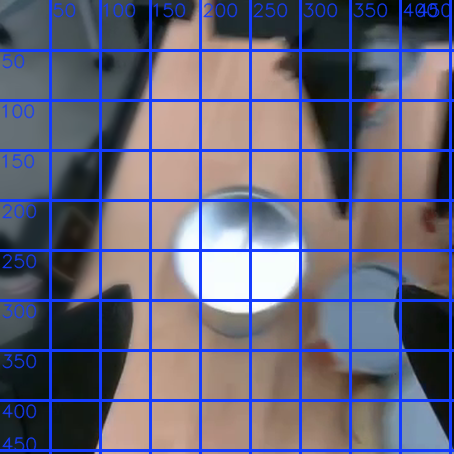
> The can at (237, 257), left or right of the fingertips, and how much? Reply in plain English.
8 mm to the left to line up with the can at (237, 257).
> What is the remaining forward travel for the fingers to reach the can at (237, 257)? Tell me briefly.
78 mm more.
